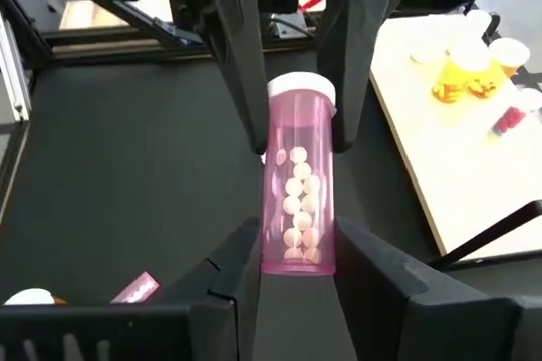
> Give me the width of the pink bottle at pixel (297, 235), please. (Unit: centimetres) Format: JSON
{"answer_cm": 2.1}
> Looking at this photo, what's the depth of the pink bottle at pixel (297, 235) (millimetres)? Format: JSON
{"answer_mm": 92}
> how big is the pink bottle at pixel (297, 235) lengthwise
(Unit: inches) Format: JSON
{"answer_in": 2.5}
